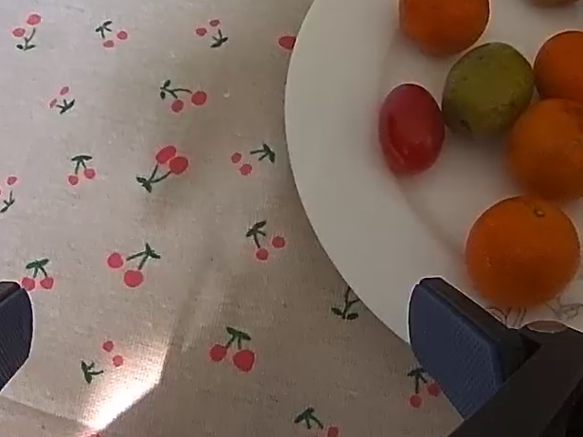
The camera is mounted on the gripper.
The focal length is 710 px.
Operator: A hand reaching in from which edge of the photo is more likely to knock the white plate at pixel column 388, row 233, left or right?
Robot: right
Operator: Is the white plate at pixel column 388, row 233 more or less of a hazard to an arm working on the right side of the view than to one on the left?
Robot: more
